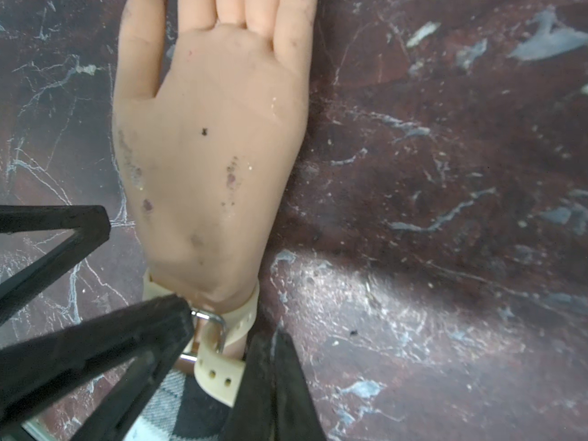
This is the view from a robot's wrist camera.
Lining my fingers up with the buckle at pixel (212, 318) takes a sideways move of 2.2 centimeters to the left.
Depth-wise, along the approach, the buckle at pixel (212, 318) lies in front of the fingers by 1.8 centimeters.
